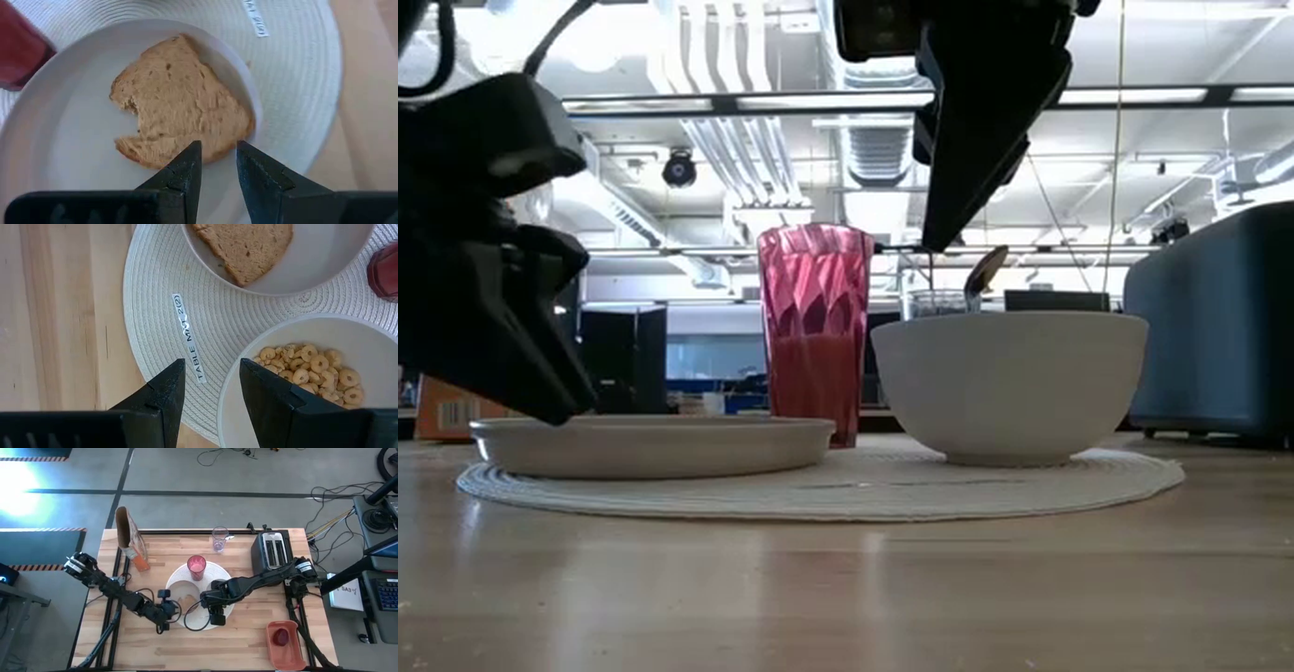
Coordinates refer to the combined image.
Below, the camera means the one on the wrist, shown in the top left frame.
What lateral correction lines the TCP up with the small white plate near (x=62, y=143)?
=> 11.8 cm left
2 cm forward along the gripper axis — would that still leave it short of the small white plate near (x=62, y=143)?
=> yes
